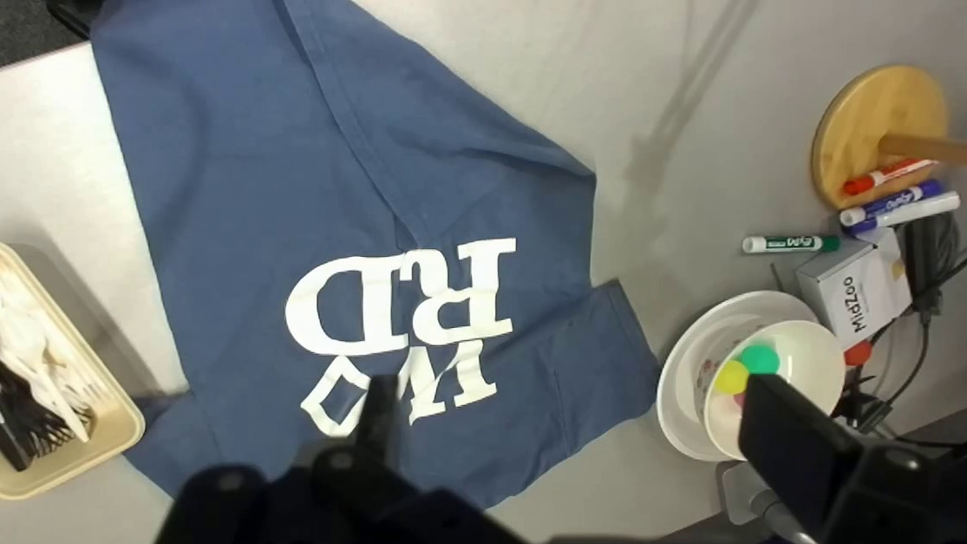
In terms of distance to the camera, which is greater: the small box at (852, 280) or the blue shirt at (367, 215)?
The small box is further.
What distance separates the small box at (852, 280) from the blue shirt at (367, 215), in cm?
It's about 58.2 cm.
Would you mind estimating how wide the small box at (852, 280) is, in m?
I'd put it at 0.120 m.
